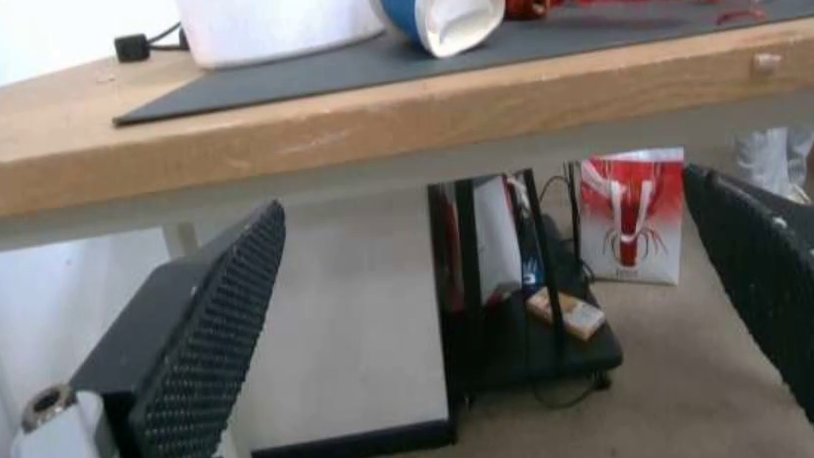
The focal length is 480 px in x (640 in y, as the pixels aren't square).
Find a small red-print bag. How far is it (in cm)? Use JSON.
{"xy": [633, 216], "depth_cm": 140.6}
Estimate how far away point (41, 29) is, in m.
0.830
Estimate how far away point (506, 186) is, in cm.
122.5
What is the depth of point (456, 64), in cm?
27.4
